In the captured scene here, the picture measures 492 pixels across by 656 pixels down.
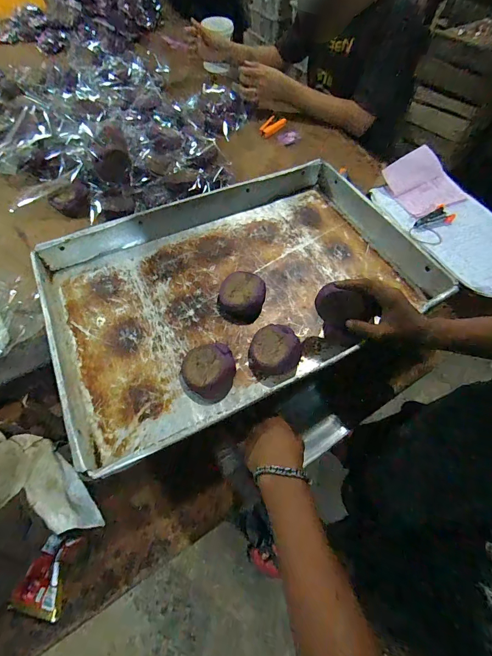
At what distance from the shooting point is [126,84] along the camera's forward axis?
2.943 ft

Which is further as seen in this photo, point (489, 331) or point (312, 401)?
point (312, 401)

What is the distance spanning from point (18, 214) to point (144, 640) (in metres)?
1.186

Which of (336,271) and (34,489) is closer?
(34,489)

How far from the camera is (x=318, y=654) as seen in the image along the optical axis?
308 mm

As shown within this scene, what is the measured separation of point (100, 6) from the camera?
1122 mm

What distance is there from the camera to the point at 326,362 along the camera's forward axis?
19.22 inches

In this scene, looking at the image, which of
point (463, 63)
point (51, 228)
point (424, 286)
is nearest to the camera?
point (424, 286)

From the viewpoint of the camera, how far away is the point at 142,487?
1.620 feet

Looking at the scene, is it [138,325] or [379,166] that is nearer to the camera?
[138,325]

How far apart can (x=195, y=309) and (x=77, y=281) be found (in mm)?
223

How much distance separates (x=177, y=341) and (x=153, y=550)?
281 mm

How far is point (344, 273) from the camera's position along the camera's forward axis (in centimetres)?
65.3

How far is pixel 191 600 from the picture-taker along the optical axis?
3.525ft

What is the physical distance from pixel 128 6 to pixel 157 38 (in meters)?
0.158

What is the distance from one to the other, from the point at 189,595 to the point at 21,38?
6.484 ft

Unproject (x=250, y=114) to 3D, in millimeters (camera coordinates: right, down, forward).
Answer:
(11, -665, 999)

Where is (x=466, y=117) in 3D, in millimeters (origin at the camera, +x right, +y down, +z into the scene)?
(1096, -1057, 1635)

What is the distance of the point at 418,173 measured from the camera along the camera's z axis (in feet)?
2.544

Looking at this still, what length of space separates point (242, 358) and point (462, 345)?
30.2 cm

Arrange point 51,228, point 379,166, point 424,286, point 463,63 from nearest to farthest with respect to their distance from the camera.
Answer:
point 424,286 → point 51,228 → point 379,166 → point 463,63

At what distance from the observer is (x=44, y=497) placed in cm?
41.1

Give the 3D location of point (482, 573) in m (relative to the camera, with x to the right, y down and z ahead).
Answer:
(0.240, 0.247, 0.376)
